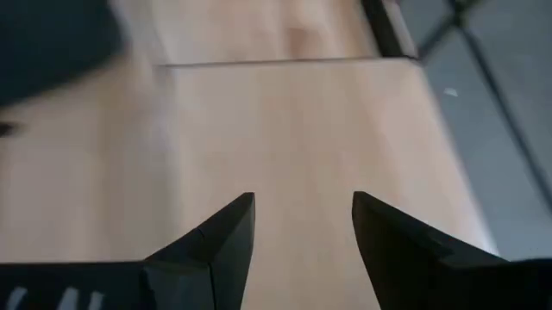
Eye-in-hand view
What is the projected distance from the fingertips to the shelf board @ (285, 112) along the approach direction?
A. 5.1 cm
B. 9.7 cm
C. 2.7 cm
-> B
